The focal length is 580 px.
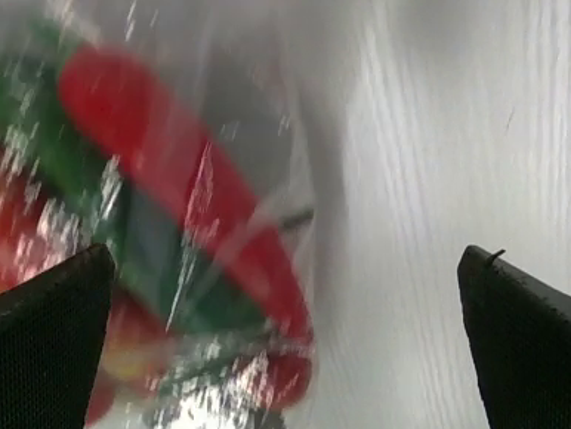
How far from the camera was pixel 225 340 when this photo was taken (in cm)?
24.4

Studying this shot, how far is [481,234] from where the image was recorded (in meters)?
0.269

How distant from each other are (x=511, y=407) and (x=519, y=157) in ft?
0.509

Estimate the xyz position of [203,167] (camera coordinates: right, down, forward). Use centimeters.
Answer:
(-3.1, -1.7, 21.7)

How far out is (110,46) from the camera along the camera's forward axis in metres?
0.269

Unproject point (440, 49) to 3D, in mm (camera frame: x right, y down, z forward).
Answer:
(63, -67, 236)

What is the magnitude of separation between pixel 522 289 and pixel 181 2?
196 mm

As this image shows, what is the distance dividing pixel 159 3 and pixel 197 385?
0.173 metres

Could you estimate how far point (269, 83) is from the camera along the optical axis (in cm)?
25.9

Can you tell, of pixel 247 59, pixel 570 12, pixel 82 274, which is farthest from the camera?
pixel 247 59

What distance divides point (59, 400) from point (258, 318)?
5.10 inches

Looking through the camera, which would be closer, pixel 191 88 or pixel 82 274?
pixel 82 274

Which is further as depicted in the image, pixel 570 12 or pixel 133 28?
pixel 133 28

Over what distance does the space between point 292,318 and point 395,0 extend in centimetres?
13.9

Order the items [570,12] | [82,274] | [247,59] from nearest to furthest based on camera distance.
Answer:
[82,274] < [570,12] < [247,59]

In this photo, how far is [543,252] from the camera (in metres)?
0.265

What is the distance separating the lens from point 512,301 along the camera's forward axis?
0.120 metres

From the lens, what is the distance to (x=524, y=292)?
11.6cm

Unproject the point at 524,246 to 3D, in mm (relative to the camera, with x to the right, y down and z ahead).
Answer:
(110, 15, 266)

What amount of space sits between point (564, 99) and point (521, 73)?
21 mm

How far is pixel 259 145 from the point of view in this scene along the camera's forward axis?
27.2 cm

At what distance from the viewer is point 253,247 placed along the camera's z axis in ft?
0.761
